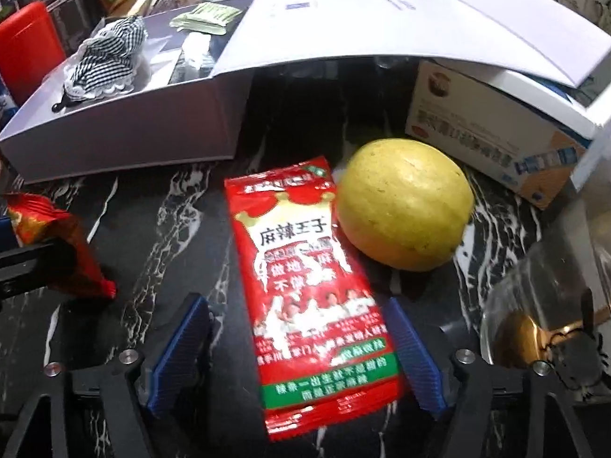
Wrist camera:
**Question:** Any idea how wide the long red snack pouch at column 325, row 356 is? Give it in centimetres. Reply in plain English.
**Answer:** My estimate is 5.2 centimeters.

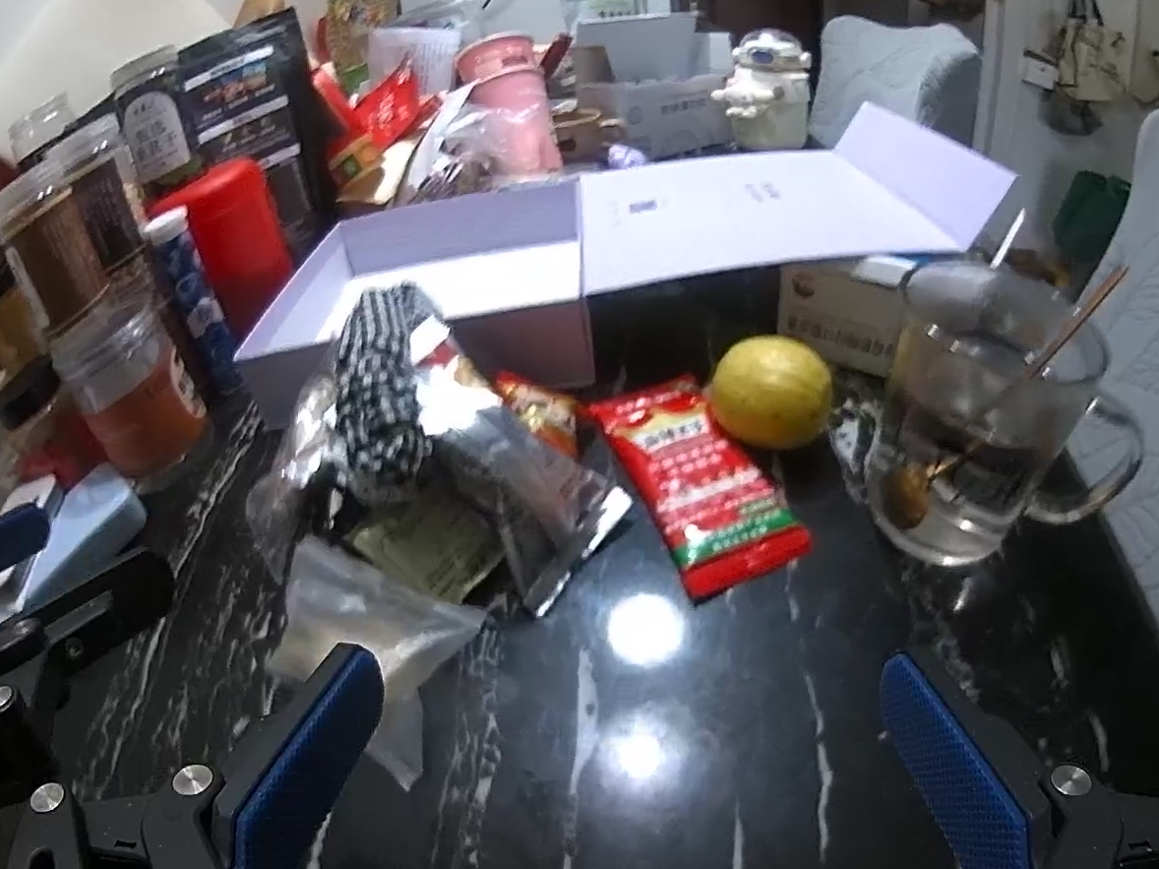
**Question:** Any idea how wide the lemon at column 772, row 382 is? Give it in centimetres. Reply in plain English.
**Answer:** My estimate is 5.8 centimeters.

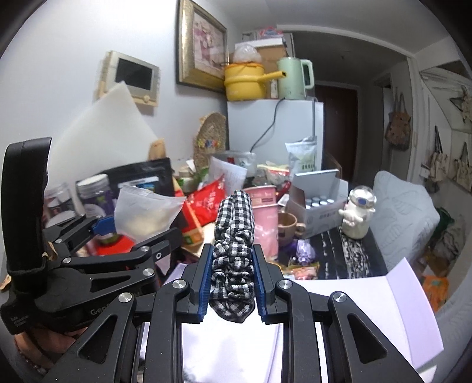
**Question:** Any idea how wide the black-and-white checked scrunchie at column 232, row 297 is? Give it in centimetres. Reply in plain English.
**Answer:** My estimate is 2.3 centimeters.

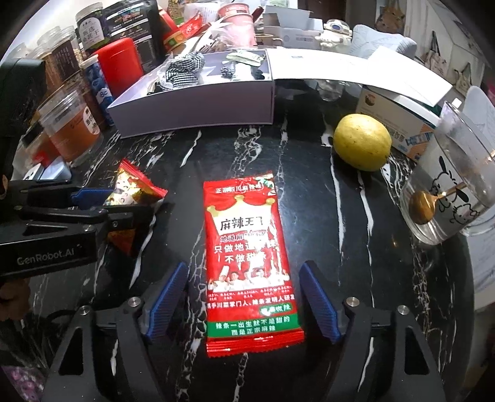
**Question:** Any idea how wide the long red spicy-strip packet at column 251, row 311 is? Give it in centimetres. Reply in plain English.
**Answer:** My estimate is 5.2 centimeters.

